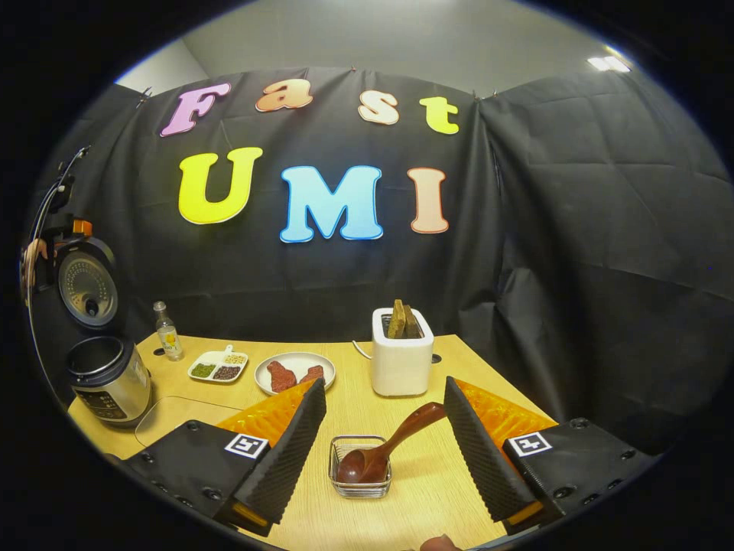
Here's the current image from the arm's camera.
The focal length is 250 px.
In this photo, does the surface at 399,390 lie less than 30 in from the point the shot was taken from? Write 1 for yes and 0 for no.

1

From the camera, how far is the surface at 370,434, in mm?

370 mm

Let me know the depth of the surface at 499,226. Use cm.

92.4 cm

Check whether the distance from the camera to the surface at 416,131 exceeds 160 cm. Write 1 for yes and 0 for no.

0

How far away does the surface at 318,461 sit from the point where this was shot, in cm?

29.4 cm

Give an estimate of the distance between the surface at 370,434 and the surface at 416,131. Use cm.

119.6 cm

